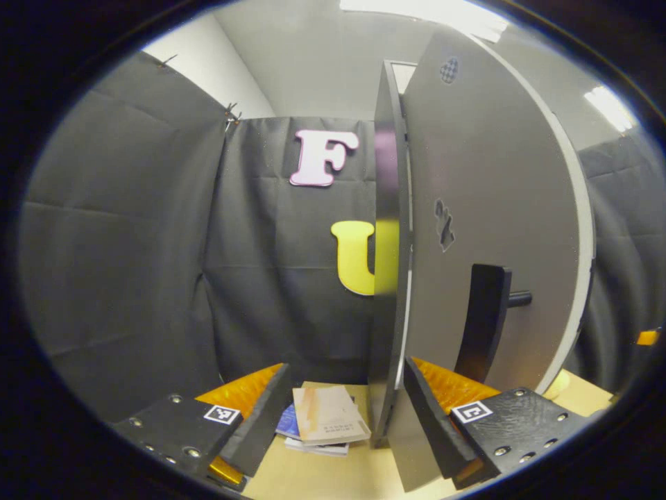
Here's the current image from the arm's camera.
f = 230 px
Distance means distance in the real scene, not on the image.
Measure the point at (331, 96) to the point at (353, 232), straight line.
Around 214.3 cm
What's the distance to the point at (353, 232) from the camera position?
Around 81.5 cm
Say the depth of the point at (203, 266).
Around 77.8 cm
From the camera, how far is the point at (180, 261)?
Around 63.0 cm
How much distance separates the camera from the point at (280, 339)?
Around 77.9 cm
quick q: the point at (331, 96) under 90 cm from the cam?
No
